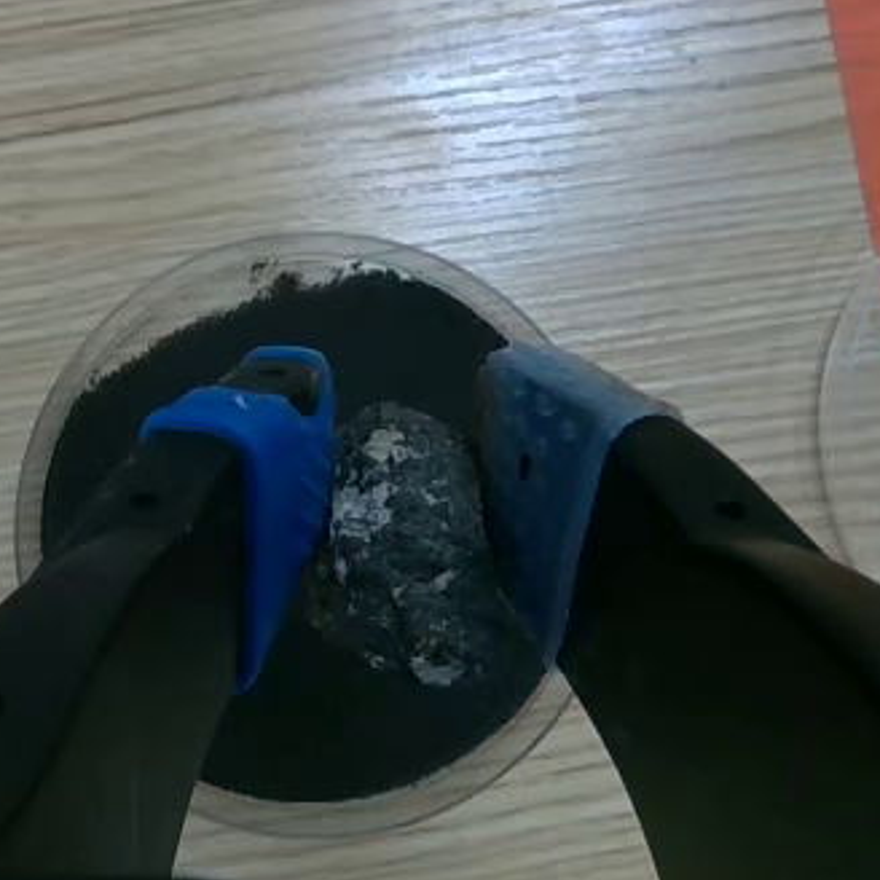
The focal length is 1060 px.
> Treating the image as a 2D array with row 0 at the bottom, is the dark grey mineral at (x=406, y=548) in a higher-numbered row than the black iron filings at (x=368, y=328)?
no
> Sorting the black iron filings at (x=368, y=328) and the dark grey mineral at (x=406, y=548) by pixel row counted from the top, largest first, which ends up first in the list: the black iron filings at (x=368, y=328) or the dark grey mineral at (x=406, y=548)?
the dark grey mineral
